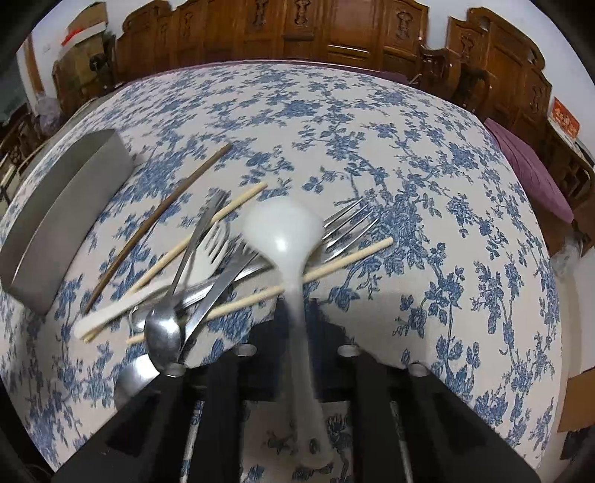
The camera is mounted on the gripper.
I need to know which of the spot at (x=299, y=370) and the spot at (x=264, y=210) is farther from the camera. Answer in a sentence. That would be the spot at (x=264, y=210).
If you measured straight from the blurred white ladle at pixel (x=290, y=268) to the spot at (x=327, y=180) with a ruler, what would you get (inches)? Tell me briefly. roughly 3.8 in
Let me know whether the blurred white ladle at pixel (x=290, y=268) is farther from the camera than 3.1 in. Yes
